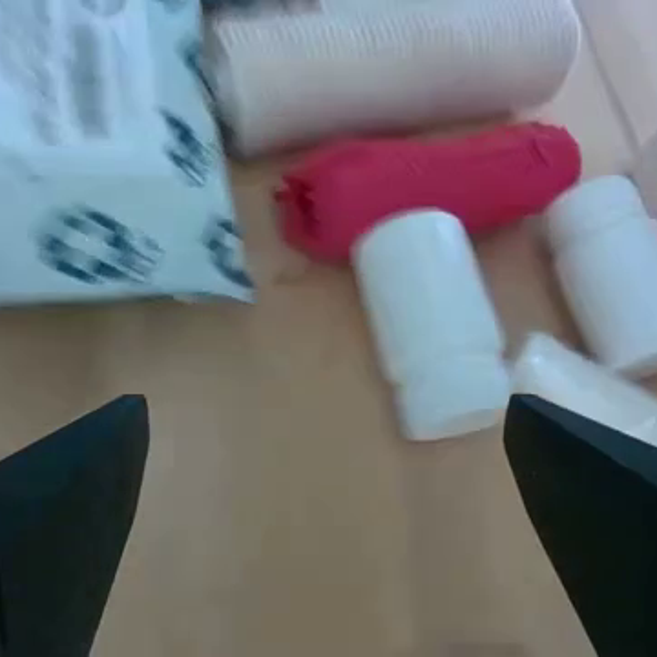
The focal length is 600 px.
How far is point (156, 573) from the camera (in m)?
0.170
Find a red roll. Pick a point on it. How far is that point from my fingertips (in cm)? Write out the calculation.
Where the fingertips would meet: at (346, 432), depth: about 10.9 cm
Red roll: at (426, 183), depth: about 19.9 cm
Forward = object depth - fingertip depth = 19.9 - 10.9 = 9.0 cm
Right of the fingertips: about 3.5 cm
Down from the fingertips: about -6.8 cm
Straight-line distance = sqrt(forward^2 + right^2 + down^2) = sqrt(9.0^2 + 3.5^2 + (-6.8)^2) = 11.8 cm
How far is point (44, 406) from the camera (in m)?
0.183
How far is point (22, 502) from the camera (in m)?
0.065
